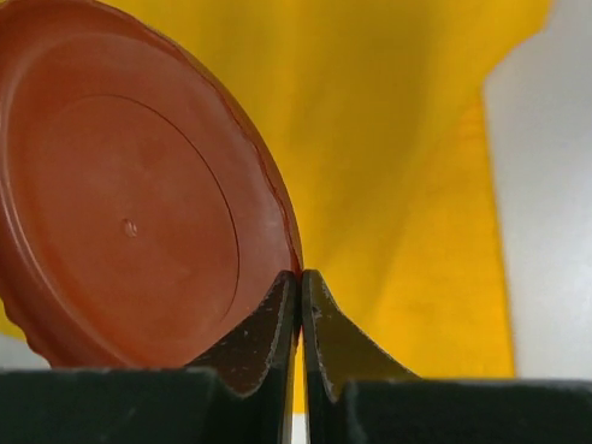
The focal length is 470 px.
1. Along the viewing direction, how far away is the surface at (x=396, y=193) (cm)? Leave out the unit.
29.2
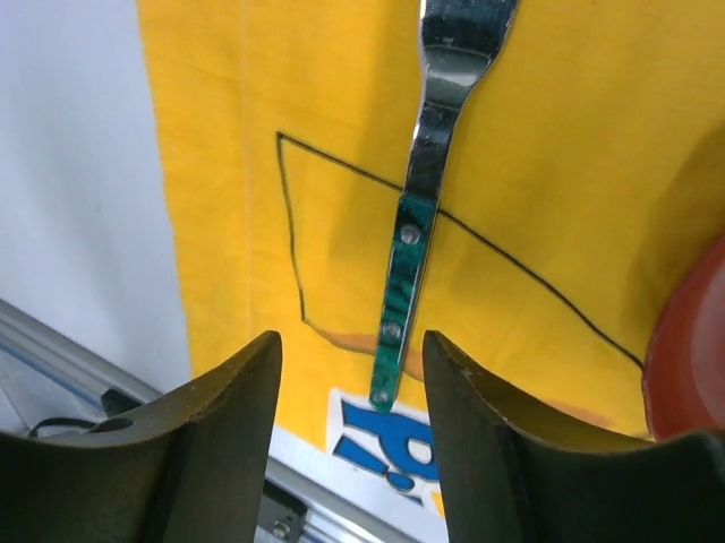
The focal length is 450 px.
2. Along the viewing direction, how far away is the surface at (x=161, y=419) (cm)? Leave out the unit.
7.5
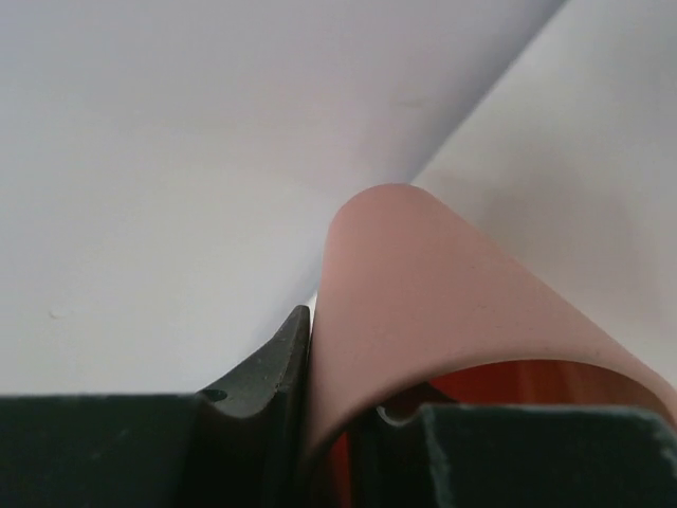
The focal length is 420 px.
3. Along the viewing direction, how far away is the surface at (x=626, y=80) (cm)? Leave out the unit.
14.3
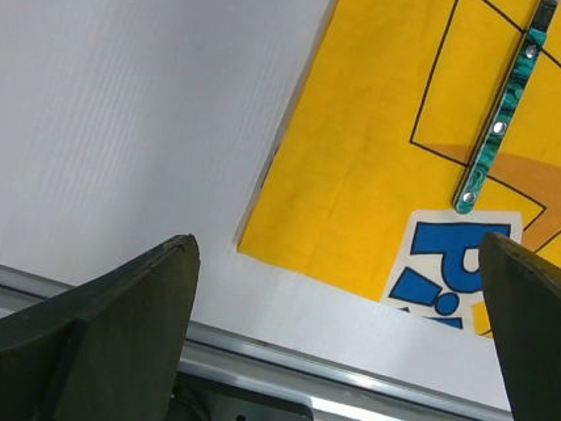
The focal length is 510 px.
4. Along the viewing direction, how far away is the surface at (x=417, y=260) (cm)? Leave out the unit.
32.4
